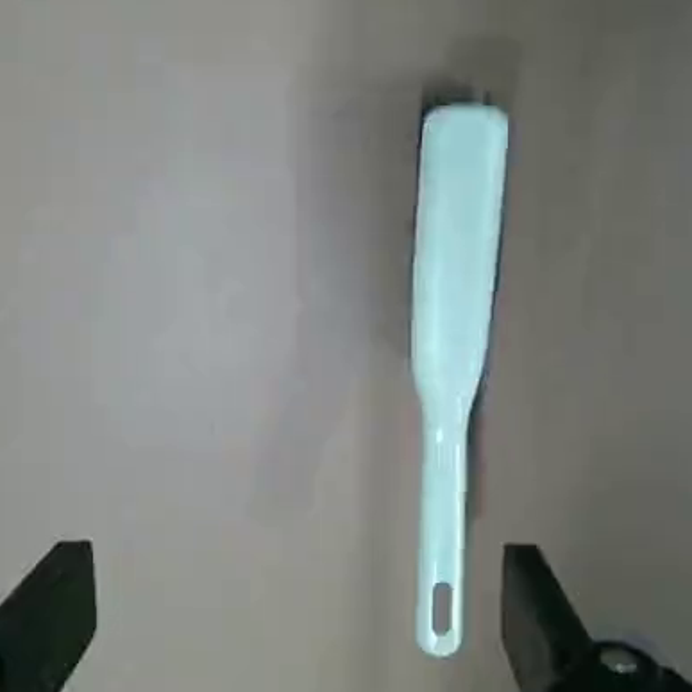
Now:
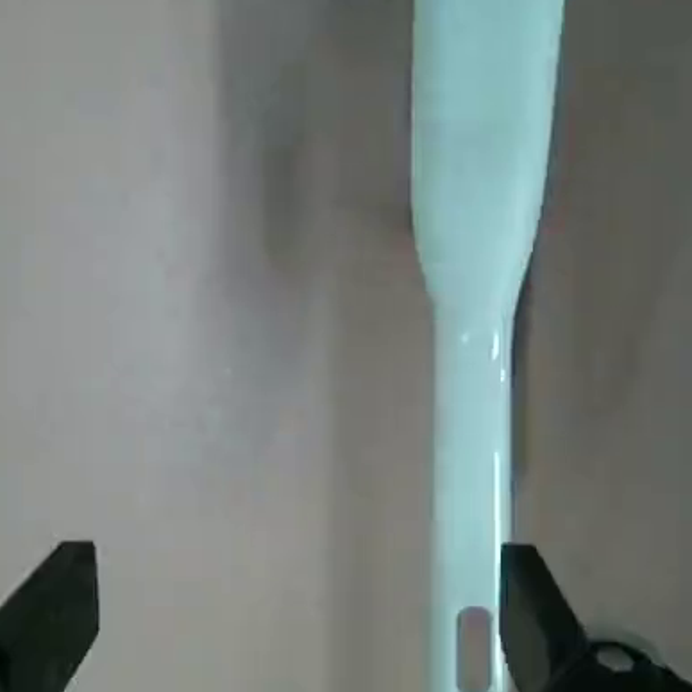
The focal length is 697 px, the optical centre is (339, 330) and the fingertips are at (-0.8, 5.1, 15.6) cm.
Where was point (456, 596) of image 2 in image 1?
[432, 576]
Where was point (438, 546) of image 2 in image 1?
[422, 550]
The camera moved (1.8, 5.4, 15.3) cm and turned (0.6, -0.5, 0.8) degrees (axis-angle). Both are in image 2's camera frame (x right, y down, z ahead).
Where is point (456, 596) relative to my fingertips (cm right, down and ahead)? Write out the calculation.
Match in image 1: (432, 576)
Lens distortion: small, but the parallax is too slight for a reliable depth
Depth by eye: about 24.1 cm
Right of the camera = (x - centre x) * depth / focal length = (456 - 339) * 24.1 / 697 = 4.0 cm
Down from the camera = (y - centre y) * depth / focal length = (596 - 330) * 24.1 / 697 = 9.2 cm
From the fingertips = (right, down, depth) - fingertips = (4.0, 9.2, 24.1) - (-0.8, 5.1, 15.6) = (4.8, 4.1, 8.5) cm
If I closed now, would that point be between the fingertips? no
